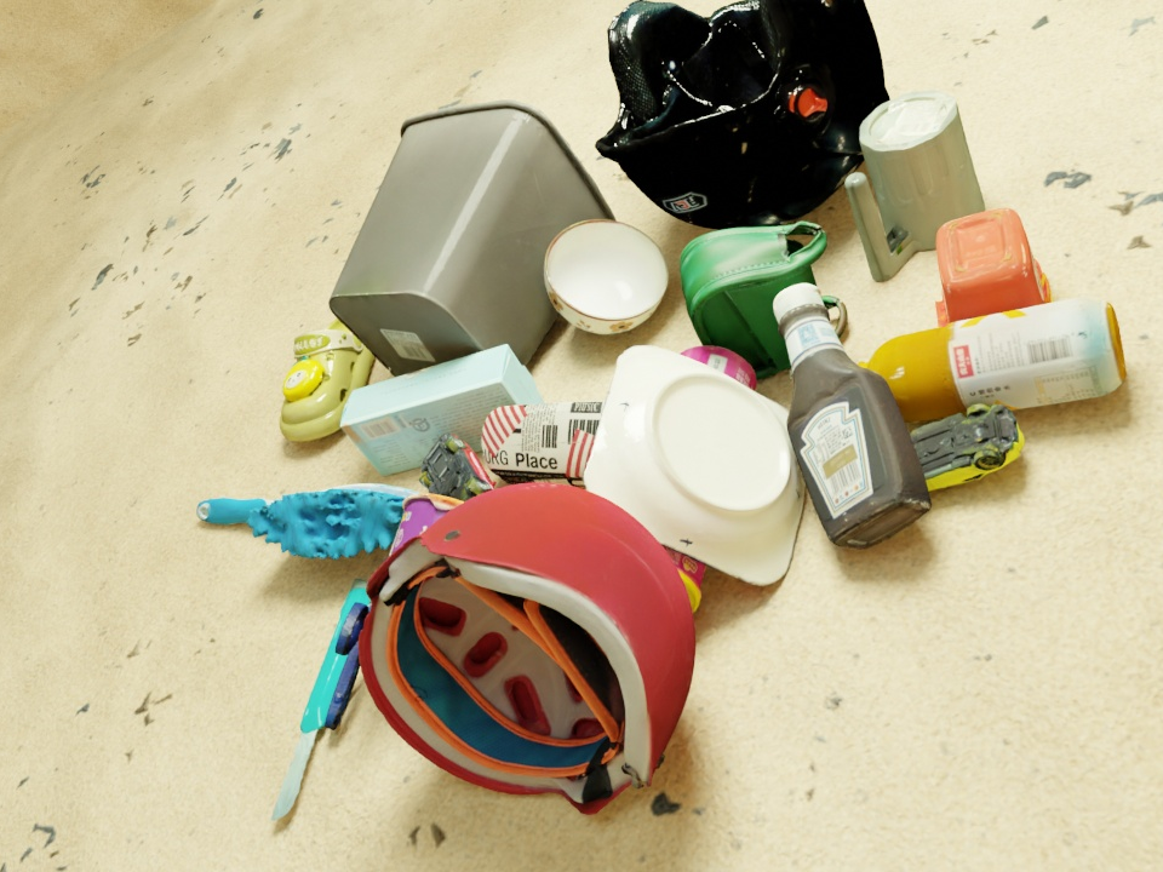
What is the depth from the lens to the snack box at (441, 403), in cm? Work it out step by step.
Opposite edges: (347, 436), (534, 379)
Real span across the view ≈ 17.8 cm
Apparent span = √((534 - 347)² + (436 - 379)²) = 195 px
Focal length ≈ 1110 px
Distance from the camera = focal length × real span / apparent span = 1110 × 17.8 / 195 = 101.3 cm
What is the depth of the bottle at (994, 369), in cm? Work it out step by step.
Opposite edges: (864, 366), (1118, 326)
Real span across the view ≈ 18.0 cm
Apparent span = √((1118 - 864)² + (366 - 326)²) = 257 px
Distance from the camera = focal length × real span / apparent span = 1110 × 18.0 / 257 = 77.7 cm
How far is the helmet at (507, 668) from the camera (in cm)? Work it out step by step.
Opposite edges: (359, 643), (697, 643)
Real span across the view ≈ 21.7 cm
Apparent span = 697 - 359 = 338 px
Distance from the camera = focal length × real span / apparent span = 1110 × 21.7 / 338 = 71.3 cm
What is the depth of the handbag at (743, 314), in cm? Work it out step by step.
Opposite edges: (759, 226), (759, 377)
Real span across the view ≈ 12.0 cm
Apparent span = 377 - 226 = 151 px
Distance from the camera = focal length × real span / apparent span = 1110 × 12.0 / 151 = 88.2 cm
